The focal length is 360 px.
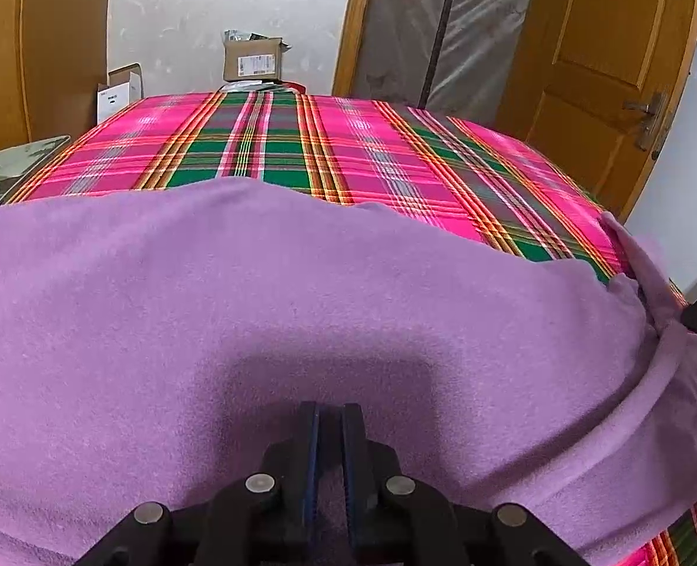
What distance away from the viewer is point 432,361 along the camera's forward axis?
14.8cm

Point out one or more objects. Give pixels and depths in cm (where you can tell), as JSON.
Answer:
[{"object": "purple garment", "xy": [195, 319], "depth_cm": 13.8}, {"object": "pink-and-green plaid cloth", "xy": [313, 142], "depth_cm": 36.5}, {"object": "wooden door", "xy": [607, 19]}]

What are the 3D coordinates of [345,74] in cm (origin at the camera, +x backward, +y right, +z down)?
(-124.1, -0.2, -81.8)

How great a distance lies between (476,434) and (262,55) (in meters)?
1.323

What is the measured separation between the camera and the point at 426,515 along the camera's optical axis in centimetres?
6.1

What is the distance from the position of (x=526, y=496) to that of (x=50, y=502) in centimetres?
17.2

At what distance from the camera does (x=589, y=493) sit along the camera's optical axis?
4.38 inches

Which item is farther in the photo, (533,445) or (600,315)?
(600,315)

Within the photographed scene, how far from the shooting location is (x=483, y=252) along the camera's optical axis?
0.709 ft

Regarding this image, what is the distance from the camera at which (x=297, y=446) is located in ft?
0.287

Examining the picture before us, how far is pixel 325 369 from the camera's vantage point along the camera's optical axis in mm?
136

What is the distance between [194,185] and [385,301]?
139 mm

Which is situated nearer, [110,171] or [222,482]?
[222,482]

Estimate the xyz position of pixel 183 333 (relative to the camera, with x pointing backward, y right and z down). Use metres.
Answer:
(-0.132, -0.066, 0.019)

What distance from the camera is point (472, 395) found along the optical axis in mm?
139

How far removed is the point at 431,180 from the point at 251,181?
0.189 meters

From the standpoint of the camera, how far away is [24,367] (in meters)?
0.098

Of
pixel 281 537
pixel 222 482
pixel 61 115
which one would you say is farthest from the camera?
pixel 61 115
